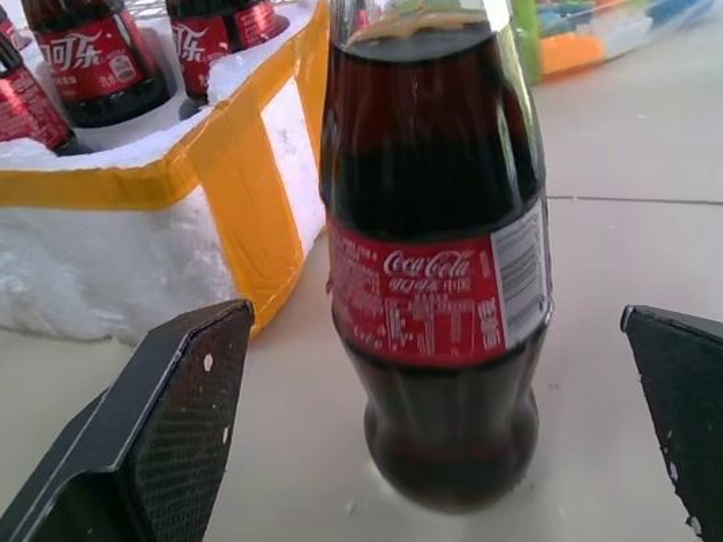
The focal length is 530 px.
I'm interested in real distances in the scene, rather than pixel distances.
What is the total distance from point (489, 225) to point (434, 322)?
0.97 inches

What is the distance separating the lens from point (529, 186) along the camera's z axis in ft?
0.351

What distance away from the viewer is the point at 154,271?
7.85 inches

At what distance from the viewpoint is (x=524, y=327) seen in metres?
0.120

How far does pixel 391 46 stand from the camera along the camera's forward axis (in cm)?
9.8

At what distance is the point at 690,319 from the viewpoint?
8.6 cm

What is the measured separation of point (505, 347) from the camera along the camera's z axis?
0.393ft

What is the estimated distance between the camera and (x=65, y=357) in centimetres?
25.9

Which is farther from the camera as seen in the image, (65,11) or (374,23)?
(65,11)

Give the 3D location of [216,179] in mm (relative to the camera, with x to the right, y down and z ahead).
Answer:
(-52, -33, 190)

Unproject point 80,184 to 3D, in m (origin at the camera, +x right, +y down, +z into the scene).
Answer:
(-0.094, -0.029, 0.176)

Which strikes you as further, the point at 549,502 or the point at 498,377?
the point at 549,502

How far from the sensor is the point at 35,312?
0.818 feet

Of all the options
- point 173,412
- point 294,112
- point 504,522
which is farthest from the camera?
point 294,112

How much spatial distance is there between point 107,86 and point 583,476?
0.280 metres

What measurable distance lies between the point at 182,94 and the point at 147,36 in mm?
36

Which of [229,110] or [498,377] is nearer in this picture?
[498,377]

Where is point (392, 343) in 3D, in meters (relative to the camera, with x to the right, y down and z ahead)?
(0.007, 0.017, 0.123)

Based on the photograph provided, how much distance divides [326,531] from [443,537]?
39 mm

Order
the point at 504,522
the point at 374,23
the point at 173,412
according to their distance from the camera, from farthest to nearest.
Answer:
the point at 504,522 > the point at 374,23 > the point at 173,412

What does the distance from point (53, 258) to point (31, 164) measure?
4.7cm

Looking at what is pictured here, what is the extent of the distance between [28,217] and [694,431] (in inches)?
8.49

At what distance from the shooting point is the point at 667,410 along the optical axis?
86 mm
